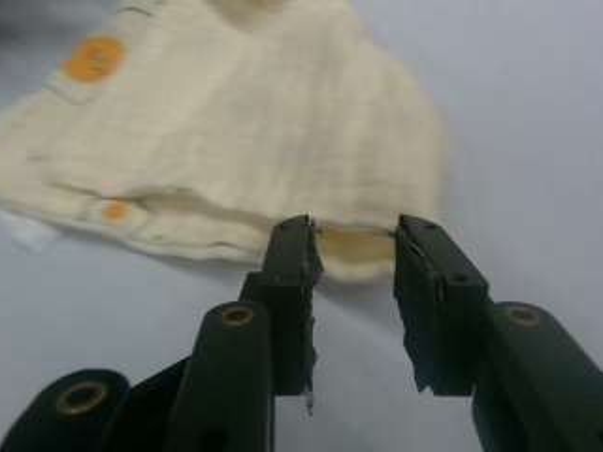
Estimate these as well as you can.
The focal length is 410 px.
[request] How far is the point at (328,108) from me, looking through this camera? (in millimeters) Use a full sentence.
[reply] Relative to the camera, the point at (328,108) sits at a depth of 200 mm.
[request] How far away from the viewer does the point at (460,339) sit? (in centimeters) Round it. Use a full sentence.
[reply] In camera coordinates, the point at (460,339) has a depth of 8 cm.
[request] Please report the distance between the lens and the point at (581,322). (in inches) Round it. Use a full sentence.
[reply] The depth of the point at (581,322) is 6 in.
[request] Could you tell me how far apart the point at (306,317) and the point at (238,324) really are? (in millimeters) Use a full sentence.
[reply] The point at (306,317) and the point at (238,324) sit about 16 mm from each other.
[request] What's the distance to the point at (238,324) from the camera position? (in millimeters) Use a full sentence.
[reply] Relative to the camera, the point at (238,324) sits at a depth of 70 mm.
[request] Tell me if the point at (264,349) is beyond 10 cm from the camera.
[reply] No.
